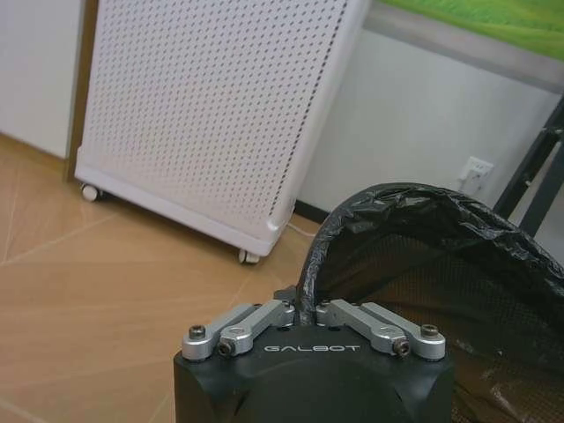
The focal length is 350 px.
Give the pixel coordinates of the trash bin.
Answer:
(441, 256)

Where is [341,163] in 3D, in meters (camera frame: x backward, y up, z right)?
(-1.280, 0.196, 0.212)

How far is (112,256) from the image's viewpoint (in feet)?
2.522

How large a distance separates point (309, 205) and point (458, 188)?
0.527 m

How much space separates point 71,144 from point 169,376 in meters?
0.708

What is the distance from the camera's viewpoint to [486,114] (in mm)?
1122

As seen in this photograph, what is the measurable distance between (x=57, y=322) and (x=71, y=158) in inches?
21.48

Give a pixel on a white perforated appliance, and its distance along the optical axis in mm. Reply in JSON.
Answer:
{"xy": [207, 115], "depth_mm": 787}

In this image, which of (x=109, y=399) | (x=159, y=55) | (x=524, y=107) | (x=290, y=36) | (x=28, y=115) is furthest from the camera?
(x=524, y=107)

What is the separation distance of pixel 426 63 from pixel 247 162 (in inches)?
28.92

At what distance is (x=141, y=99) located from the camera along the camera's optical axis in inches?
31.93

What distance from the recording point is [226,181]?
82.5 cm

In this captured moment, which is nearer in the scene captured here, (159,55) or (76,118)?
(159,55)

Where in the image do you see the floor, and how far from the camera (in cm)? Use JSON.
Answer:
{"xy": [98, 292], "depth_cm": 65.9}

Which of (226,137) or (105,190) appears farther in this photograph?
(105,190)

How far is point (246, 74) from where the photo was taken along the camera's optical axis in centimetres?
74.0

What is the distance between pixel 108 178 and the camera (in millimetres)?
898

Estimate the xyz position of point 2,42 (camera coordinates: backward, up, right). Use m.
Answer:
(-0.880, 0.445, -0.721)

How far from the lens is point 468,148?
1.164 meters

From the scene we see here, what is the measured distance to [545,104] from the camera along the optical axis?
107.6 cm
